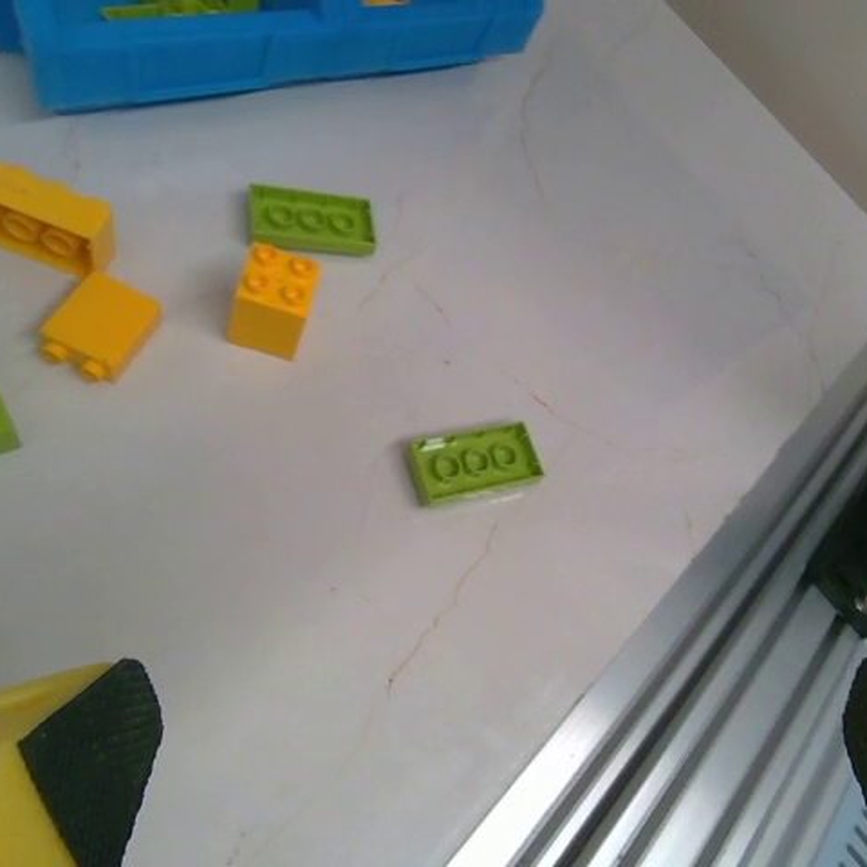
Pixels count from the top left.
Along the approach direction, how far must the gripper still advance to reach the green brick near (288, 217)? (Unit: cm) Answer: 30.6 cm.
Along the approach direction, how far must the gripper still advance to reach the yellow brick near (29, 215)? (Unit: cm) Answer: 22.7 cm.
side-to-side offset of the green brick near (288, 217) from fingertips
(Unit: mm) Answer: 106 mm left to line up with the green brick near (288, 217).
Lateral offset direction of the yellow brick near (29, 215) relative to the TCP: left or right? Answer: Hmm, left.
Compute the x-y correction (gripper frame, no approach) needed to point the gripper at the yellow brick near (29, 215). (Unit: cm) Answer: Aligning the claw with the yellow brick near (29, 215) in the gripper's frame takes 19.0 cm left and 2.7 cm up.
